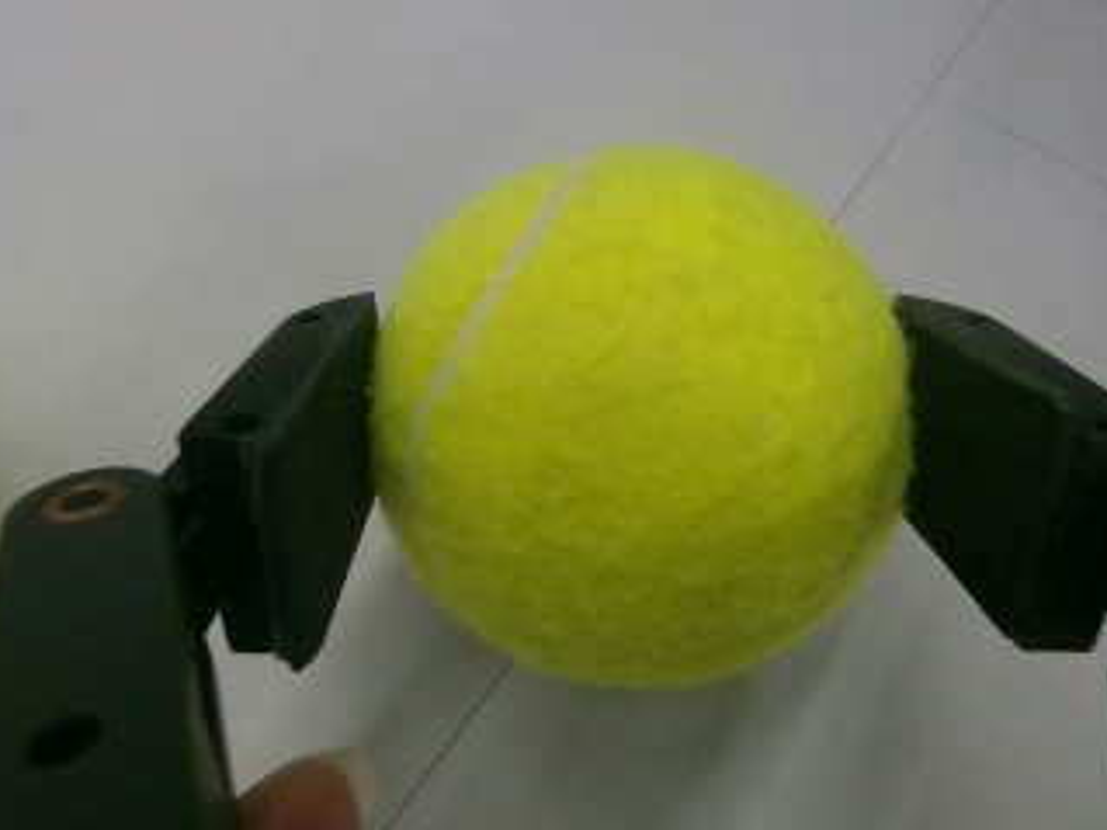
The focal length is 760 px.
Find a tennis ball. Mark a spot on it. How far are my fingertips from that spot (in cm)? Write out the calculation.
Where the fingertips would meet: at (616, 380), depth ≈ 10.8 cm
Tennis ball: at (640, 404), depth ≈ 7.7 cm
Forward = object depth − fingertip depth = 7.7 − 10.8 = -3.1 cm
Right of the fingertips ≈ 0.1 cm
Down from the fingertips ≈ 0.4 cm
Total distance = √(forward² + right² + down²) = √((-3.1)² + 0.1² + 0.4²) = 3.1 cm
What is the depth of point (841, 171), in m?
0.16
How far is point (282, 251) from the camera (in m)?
0.14
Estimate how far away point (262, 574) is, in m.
0.08
